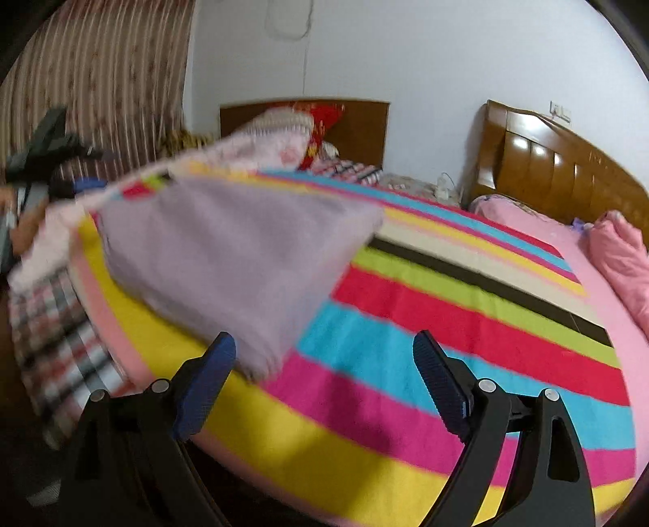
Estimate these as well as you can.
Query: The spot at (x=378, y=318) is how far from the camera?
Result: 21 centimetres.
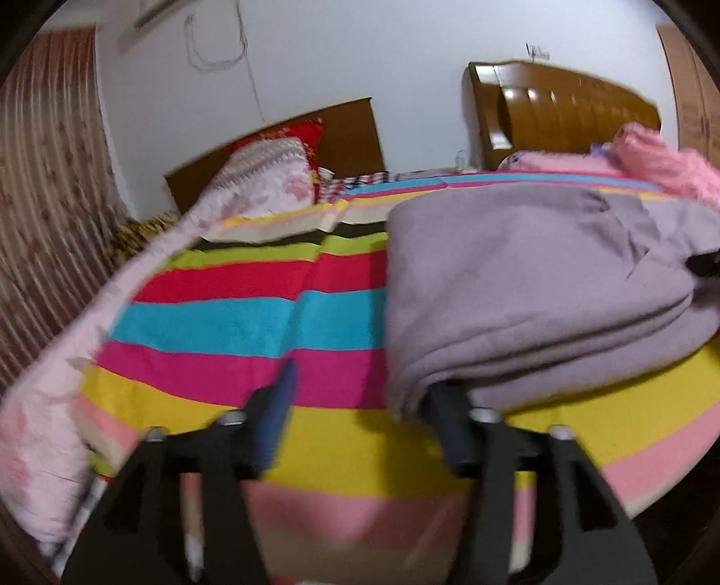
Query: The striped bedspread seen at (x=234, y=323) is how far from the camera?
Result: 21 centimetres.
